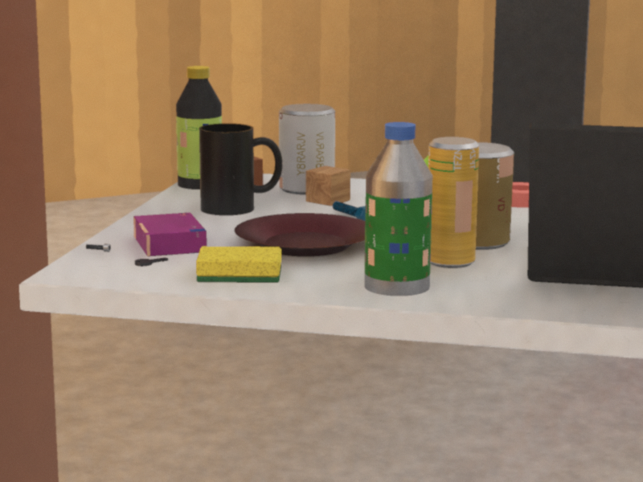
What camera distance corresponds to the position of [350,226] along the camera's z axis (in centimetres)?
159.0

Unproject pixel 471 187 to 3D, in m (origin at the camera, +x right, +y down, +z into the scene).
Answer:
(0.158, -0.056, 1.449)

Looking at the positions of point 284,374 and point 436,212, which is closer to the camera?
point 436,212

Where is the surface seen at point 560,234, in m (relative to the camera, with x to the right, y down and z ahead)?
(0.237, -0.007, 1.362)

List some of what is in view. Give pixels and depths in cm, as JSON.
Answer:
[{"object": "bottle", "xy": [398, 217], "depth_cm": 134.9}, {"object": "sponge", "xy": [239, 264], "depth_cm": 140.7}]

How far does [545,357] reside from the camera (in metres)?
3.516

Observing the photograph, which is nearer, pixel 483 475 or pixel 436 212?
pixel 436 212

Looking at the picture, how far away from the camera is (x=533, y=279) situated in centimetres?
141.9

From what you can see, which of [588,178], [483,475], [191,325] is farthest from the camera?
[191,325]

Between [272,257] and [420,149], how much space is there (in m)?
4.461

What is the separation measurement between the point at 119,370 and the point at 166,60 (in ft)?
6.866

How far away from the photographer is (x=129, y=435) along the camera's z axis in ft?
9.879

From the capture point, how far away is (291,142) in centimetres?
179.0

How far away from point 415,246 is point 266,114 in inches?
163.64

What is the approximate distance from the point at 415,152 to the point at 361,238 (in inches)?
8.10

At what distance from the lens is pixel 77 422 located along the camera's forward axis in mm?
3076

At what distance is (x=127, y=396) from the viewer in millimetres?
3235

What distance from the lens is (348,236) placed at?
61.78 inches
